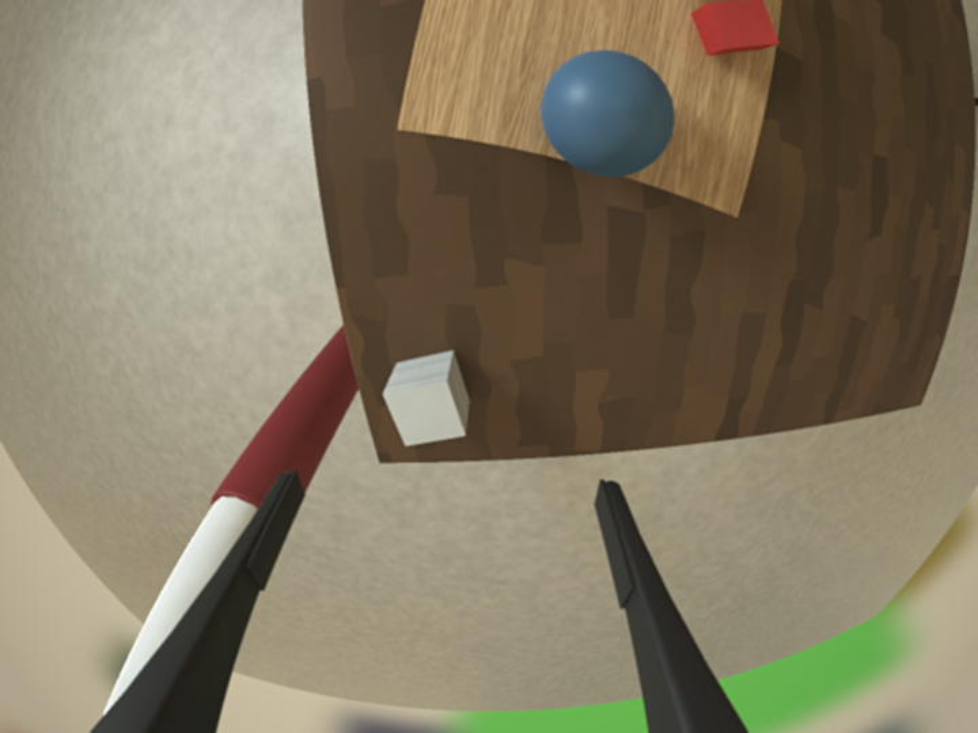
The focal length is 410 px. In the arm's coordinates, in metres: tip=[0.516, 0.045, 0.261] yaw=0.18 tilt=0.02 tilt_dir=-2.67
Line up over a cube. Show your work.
Cube: pixel (428, 399)
Where the gripper would land: (476, 282)
Error right in the image ≈ -0.029 m
Error up in the image ≈ -0.062 m
Image right, in the arm's axes = (cos(yaw), sin(yaw)) = (cos(0.18), sin(0.18)) = (0.984, 0.179)
Image up, in the arm's axes = (-sin(yaw), cos(yaw)) = (-0.179, 0.984)
Move = error right * image right + error up * image up = -0.029 * (0.984, 0.179) + (-0.062) * (-0.179, 0.984) = (-0.017, -0.066) m
New position = tip + move = (0.516, 0.045) + (-0.017, -0.066) = (0.499, -0.021) m
Distance to move = sqrt((-0.017)^2 + (-0.066)^2) = 0.068 m
Lined up before moving (within 0.02 m)? 0.068 >= 0.02, so no
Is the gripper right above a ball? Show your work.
Ball: pixel (607, 113)
Where the gripper would land: (476, 282)
Error right in the image ≈ 0.060 m
Error up in the image ≈ 0.103 m
Image right, in the arm's axes = (cos(yaw), sin(yaw)) = (cos(0.18), sin(0.18)) = (0.984, 0.179)
Image up, in the arm's axes = (-sin(yaw), cos(yaw)) = (-0.179, 0.984)
Move = error right * image right + error up * image up = 0.060 * (0.984, 0.179) + 0.103 * (-0.179, 0.984) = (0.041, 0.112) m
New position = tip + move = (0.516, 0.045) + (0.041, 0.112) = (0.557, 0.157) m
Distance to move = sqrt(0.041^2 + 0.112^2) = 0.119 m
Lined up (within 0.02 m)? 0.119 >= 0.02, so no
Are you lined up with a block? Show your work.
Block: pixel (734, 26)
Where the gripper would land: (476, 282)
Error right in the image ≈ 0.151 m
Error up in the image ≈ 0.182 m
Image right, in the arm's axes = (cos(yaw), sin(yaw)) = (cos(0.18), sin(0.18)) = (0.984, 0.179)
Image up, in the arm's axes = (-sin(yaw), cos(yaw)) = (-0.179, 0.984)
Move = error right * image right + error up * image up = 0.151 * (0.984, 0.179) + 0.182 * (-0.179, 0.984) = (0.116, 0.206) m
New position = tip + move = (0.516, 0.045) + (0.116, 0.206) = (0.632, 0.251) m
Distance to move = sqrt(0.116^2 + 0.206^2) = 0.236 m
Lined up (within 0.02 m)? 0.236 >= 0.02, so no
